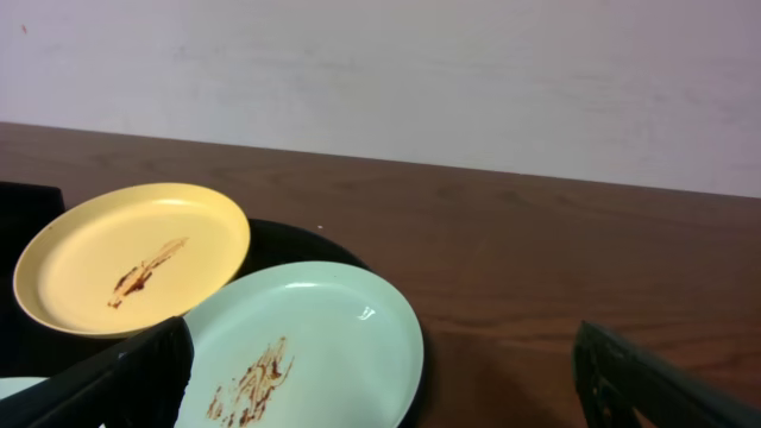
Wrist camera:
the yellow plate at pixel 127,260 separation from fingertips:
0.335 m
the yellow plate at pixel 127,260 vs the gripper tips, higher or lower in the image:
higher
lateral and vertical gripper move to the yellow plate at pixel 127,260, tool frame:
0.226 m to the left / 0.111 m down
